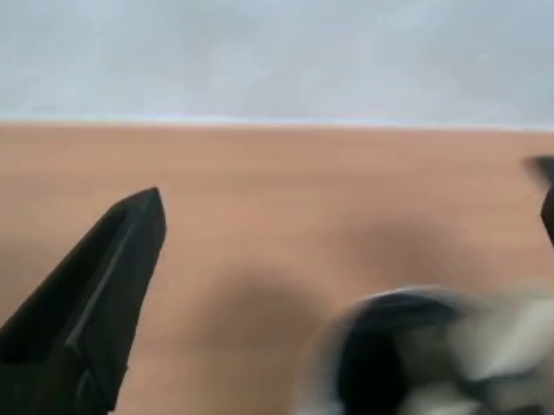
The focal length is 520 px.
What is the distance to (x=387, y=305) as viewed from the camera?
0.28 meters

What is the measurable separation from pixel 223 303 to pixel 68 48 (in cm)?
33.8

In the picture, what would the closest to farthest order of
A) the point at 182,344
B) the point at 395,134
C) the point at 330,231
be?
the point at 182,344
the point at 330,231
the point at 395,134

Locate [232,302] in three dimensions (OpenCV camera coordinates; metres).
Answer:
(-0.041, 0.091, 0.496)

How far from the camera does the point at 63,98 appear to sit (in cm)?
63.9

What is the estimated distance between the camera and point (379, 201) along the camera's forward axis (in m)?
0.63

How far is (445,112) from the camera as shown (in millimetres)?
760

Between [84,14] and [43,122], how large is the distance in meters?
0.15

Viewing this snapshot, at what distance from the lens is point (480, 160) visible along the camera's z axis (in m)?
0.73

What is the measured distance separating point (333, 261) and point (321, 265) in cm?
1.7

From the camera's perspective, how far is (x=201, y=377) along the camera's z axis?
1.435ft

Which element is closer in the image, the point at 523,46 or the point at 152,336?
the point at 152,336

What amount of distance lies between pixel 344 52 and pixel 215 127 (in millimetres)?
193

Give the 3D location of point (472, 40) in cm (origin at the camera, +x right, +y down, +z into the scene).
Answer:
(26.3, -22.4, 67.1)

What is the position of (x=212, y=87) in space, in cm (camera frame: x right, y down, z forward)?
(-8.0, -15.1, 65.9)

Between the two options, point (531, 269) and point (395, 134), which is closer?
point (531, 269)

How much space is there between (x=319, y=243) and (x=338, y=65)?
24.6cm

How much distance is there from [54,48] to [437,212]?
0.49m

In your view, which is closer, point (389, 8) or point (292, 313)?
point (292, 313)

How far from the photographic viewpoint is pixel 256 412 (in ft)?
1.39

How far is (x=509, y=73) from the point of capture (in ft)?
2.38

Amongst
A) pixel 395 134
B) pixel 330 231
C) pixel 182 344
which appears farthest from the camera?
pixel 395 134

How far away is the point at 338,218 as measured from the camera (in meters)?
0.60
